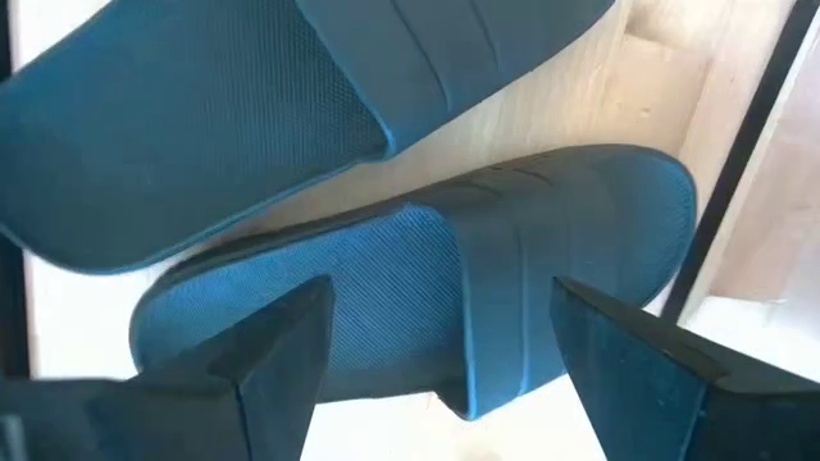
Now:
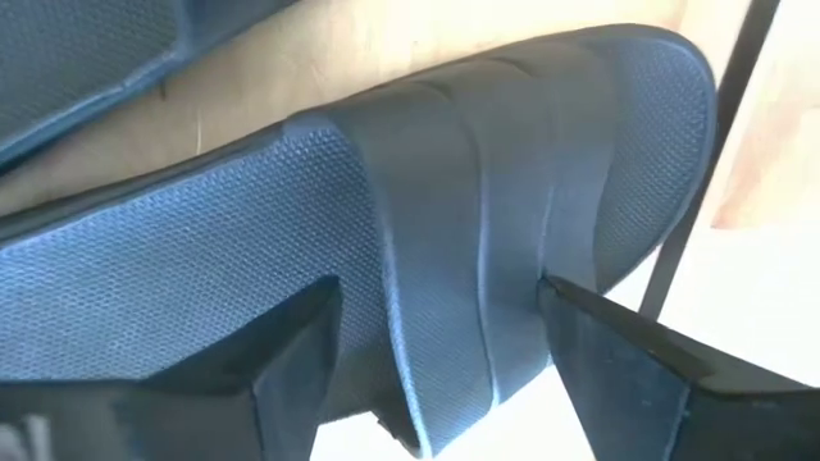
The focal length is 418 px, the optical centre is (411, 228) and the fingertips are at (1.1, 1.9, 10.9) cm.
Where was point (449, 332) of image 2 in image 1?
[501, 343]
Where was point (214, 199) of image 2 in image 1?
[358, 243]
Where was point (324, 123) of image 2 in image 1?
[428, 207]
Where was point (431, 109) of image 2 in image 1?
[491, 205]
